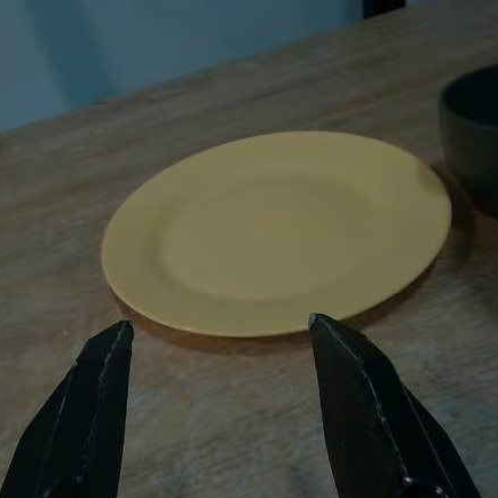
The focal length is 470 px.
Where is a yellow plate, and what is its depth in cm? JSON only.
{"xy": [278, 230], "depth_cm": 29.2}
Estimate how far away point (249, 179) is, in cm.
34.5
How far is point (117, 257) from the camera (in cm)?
28.6
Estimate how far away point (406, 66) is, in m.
0.432
